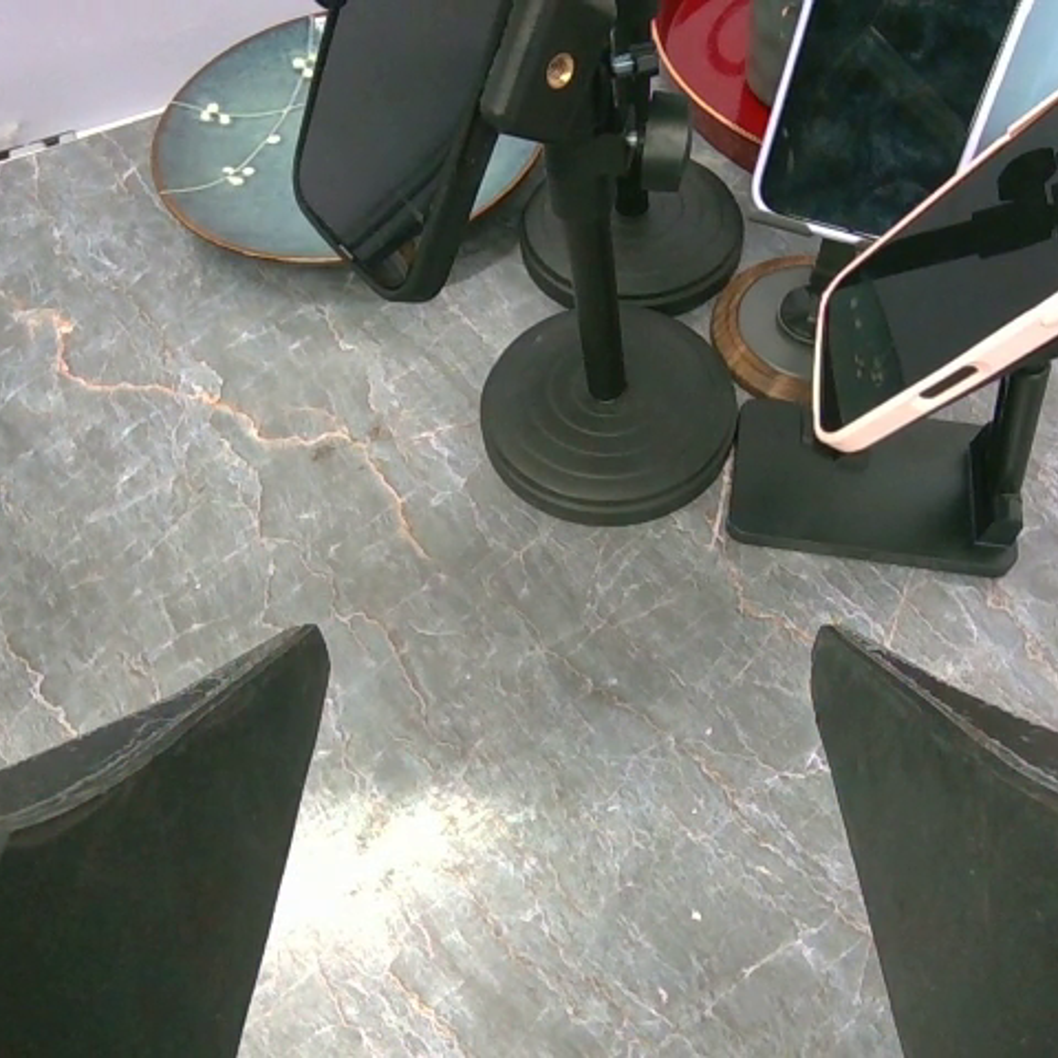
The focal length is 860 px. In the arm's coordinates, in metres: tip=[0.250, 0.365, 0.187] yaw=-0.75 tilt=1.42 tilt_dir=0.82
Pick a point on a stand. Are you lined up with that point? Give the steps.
Stand: pixel (677, 236)
Spot straight below the gripper: (578, 855)
Gap right in the image ≈ 0.052 m
Gap up in the image ≈ 0.279 m
Image right, in the arm's axes = (cos(yaw), sin(yaw)) = (cos(-0.75), sin(-0.75)) = (0.732, -0.682)
Image up, in the arm's axes = (-sin(yaw), cos(yaw)) = (0.682, 0.732)
Move = gap right * image right + gap up * image up = 0.052 * (0.732, -0.682) + 0.279 * (0.682, 0.732) = (0.228, 0.169) m
Target = tip + move = (0.250, 0.365) + (0.228, 0.169) = (0.478, 0.534) m
Length of the move = sqrt(0.228^2 + 0.169^2) = 0.284 m
Lined up (within 0.02 m)? 0.284 >= 0.02, so no
